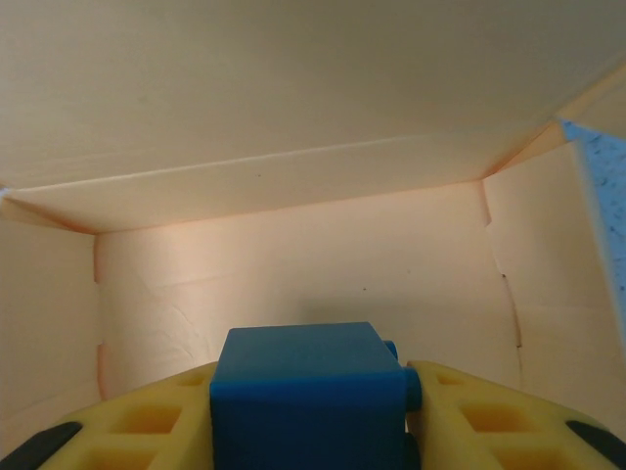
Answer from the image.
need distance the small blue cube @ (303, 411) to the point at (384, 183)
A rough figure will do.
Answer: It's about 8 cm.
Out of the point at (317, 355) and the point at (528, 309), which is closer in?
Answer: It's the point at (317, 355).
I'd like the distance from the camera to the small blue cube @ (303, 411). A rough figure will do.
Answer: Somewhere near 7 cm.
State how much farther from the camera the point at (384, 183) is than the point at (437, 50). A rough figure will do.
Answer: The point at (384, 183) is 6 cm farther back.
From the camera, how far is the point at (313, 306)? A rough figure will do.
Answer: It's about 13 cm away.
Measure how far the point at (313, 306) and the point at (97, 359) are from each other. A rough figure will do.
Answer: Roughly 7 cm in a straight line.
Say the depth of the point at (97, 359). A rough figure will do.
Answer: 12 cm, roughly.
